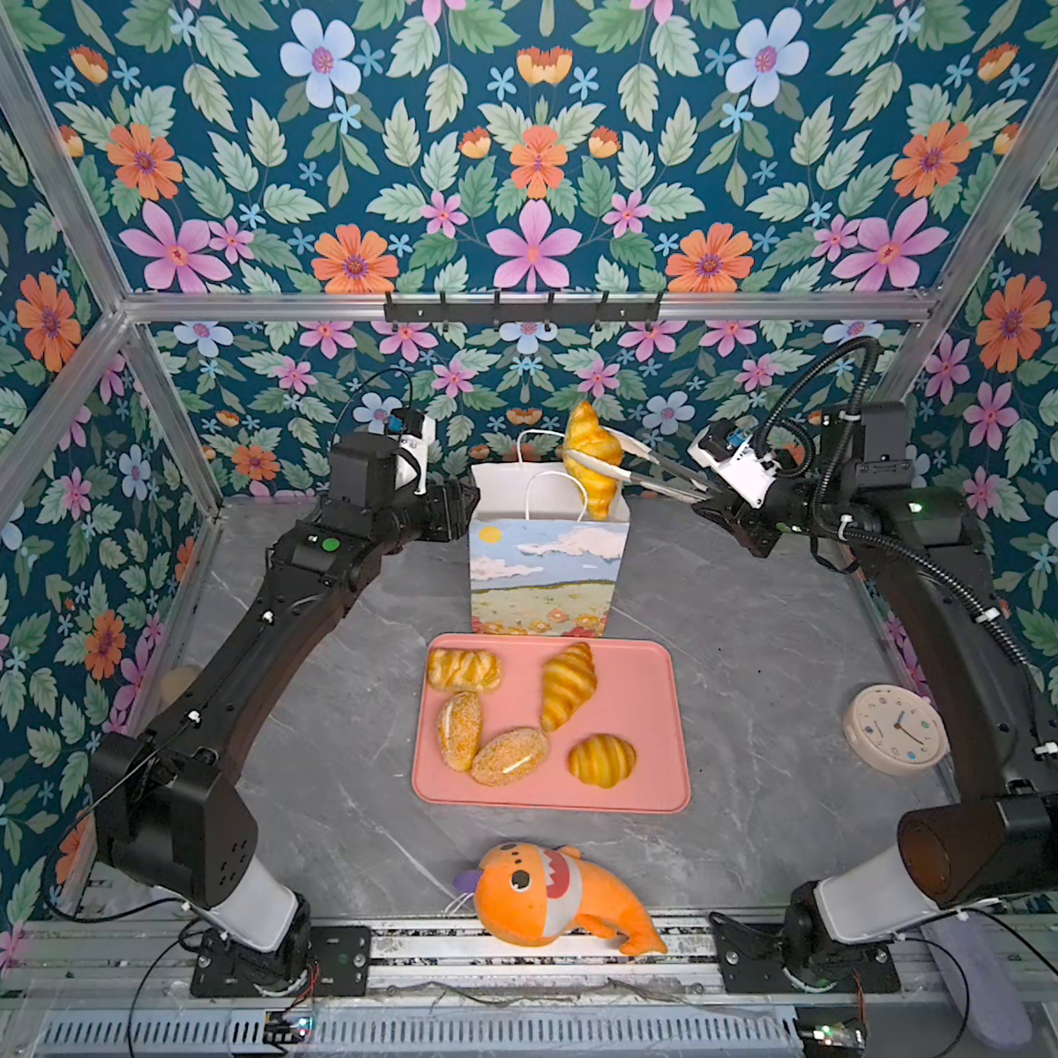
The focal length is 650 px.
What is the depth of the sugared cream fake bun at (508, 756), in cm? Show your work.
True size: about 10.8 cm
Endpoints: (480, 784), (537, 727)
Size in pixels = sqrt((537 - 480)^2 + (784 - 727)^2) = 81 px
Depth = focal length * true size / size in pixels = 650 * 10.8 / 81 = 86.7 cm
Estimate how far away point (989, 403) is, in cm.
87.2
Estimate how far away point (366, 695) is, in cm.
98.2
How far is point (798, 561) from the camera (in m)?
1.144
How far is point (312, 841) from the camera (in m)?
0.855
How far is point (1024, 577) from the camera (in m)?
0.829
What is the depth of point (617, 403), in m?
1.111
